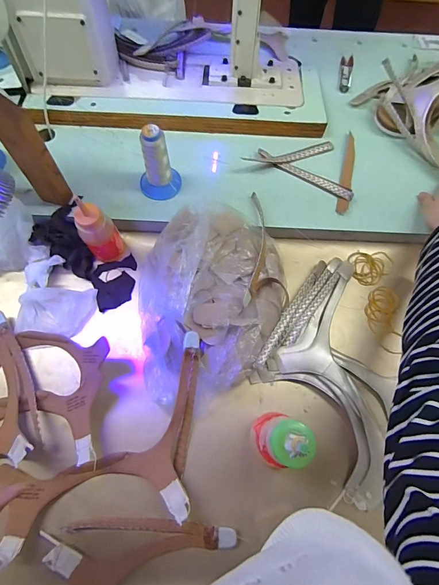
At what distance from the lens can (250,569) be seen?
39.3 cm

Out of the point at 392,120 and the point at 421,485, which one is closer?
the point at 421,485

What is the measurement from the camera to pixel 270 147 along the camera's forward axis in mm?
585

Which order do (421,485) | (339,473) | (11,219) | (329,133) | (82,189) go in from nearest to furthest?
1. (421,485)
2. (339,473)
3. (11,219)
4. (82,189)
5. (329,133)

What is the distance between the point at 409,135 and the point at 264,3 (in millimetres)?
950

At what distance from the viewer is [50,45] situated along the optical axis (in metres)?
0.515

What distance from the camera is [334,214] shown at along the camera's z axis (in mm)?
548

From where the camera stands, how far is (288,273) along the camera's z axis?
540 mm

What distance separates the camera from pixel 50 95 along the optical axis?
578mm

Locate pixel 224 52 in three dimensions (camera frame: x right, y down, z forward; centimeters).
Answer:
(1.0, -48.5, 66.3)

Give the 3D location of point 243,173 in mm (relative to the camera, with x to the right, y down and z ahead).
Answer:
(42, -207, 570)

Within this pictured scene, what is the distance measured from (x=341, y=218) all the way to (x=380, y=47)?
45.6 cm

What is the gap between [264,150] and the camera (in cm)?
58.4

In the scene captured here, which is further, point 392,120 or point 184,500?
point 392,120

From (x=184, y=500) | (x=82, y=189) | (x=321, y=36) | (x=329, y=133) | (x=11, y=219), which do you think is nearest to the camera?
(x=184, y=500)

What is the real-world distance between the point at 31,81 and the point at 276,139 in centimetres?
45.6

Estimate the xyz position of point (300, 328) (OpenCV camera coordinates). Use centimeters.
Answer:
(11.9, 5.4, 48.6)

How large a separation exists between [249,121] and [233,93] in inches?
3.01

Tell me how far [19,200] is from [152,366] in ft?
1.103

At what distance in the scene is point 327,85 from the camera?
65.2cm

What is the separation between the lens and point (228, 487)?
42.1cm

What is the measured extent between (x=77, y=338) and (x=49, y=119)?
0.398 metres
